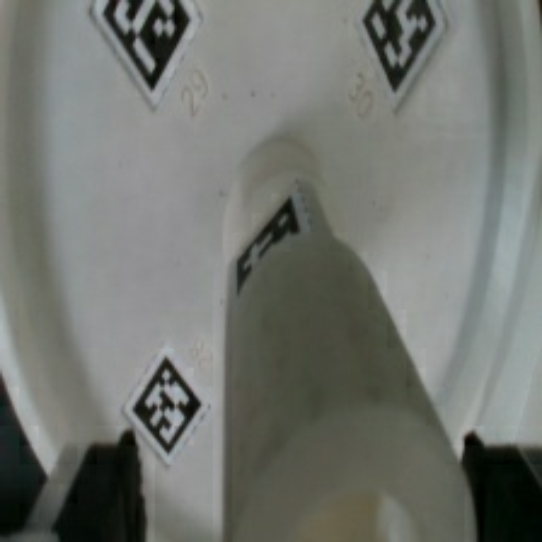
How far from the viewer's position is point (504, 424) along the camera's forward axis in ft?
0.559

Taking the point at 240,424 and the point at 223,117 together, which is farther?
the point at 223,117

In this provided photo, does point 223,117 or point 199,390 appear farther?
point 199,390

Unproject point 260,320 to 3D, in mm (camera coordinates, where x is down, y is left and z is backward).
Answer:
(6, 3, -79)

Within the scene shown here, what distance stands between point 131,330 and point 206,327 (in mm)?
29

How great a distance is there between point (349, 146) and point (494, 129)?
0.199ft

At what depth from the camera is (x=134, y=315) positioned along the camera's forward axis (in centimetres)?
15.1

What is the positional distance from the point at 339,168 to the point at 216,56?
2.07 inches

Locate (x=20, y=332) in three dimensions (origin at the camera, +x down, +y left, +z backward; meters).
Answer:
(0.013, 0.091, -0.136)

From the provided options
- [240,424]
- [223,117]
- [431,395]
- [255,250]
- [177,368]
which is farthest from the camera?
[431,395]

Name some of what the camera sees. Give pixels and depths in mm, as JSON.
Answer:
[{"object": "post", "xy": [315, 364], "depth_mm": 62}, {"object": "disc", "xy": [267, 146], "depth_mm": 143}]

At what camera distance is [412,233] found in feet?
0.529

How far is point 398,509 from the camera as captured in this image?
63 mm

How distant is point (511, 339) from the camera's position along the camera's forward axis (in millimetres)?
167

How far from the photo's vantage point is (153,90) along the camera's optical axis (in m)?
0.134

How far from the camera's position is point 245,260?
111 millimetres

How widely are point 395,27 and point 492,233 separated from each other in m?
0.068

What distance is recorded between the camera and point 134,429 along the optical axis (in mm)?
162
